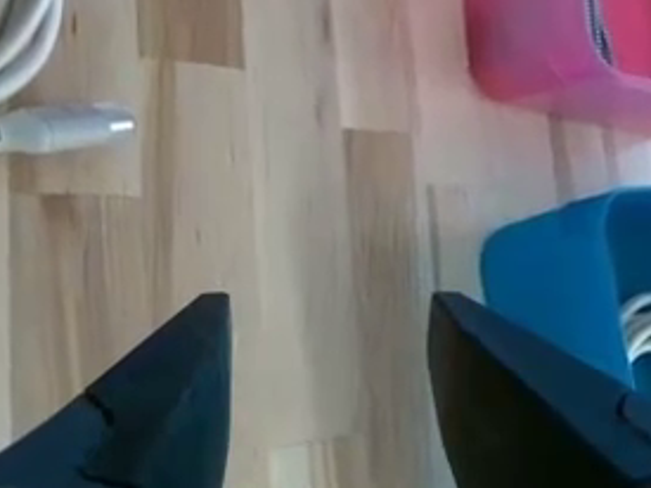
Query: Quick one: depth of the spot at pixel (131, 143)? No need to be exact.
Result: The depth of the spot at pixel (131, 143) is 25 cm.
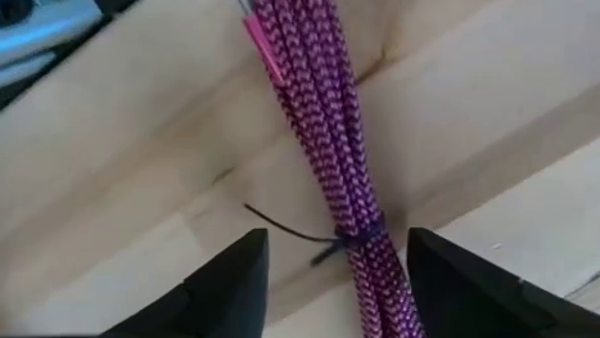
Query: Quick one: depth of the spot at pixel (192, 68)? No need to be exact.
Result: The depth of the spot at pixel (192, 68) is 11 cm.
